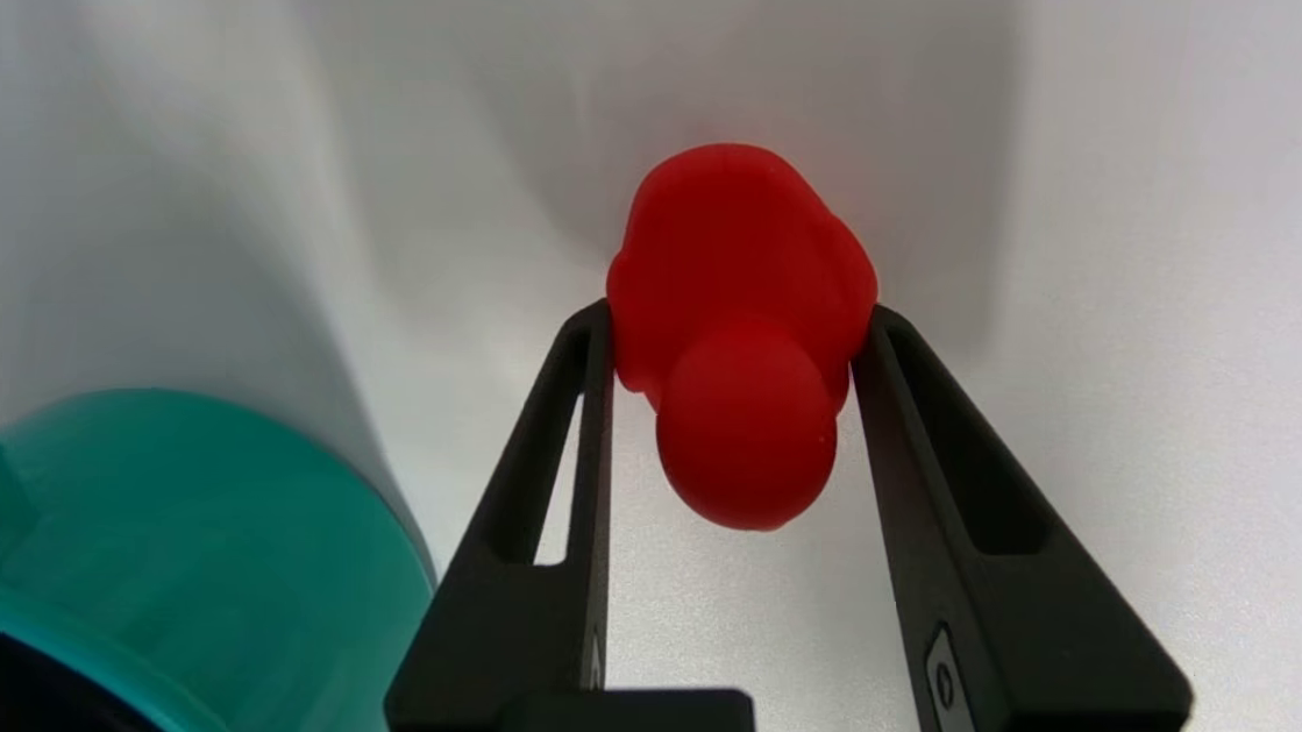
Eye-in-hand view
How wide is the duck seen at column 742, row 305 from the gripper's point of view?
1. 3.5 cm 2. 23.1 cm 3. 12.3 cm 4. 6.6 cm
1. 3.5 cm
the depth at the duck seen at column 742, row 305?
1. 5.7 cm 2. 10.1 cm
2. 10.1 cm
